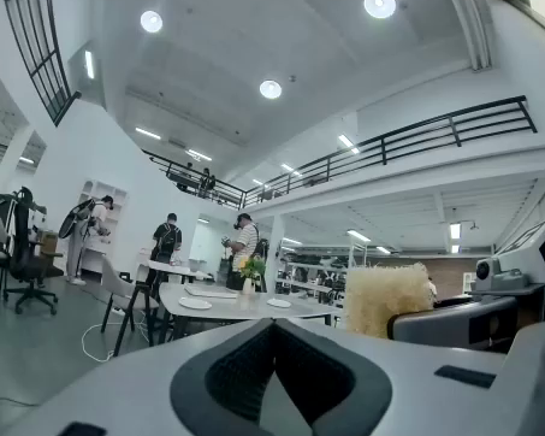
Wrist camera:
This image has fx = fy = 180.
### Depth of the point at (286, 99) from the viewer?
Approximately 4.9m

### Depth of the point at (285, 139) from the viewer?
Approximately 6.4m

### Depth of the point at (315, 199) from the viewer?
Approximately 4.1m

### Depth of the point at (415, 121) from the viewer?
Approximately 3.0m

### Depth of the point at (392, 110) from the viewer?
Approximately 3.5m

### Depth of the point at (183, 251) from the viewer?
Approximately 4.1m

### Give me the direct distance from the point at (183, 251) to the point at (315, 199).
Approximately 3.4m

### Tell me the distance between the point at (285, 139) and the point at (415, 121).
Approximately 4.2m

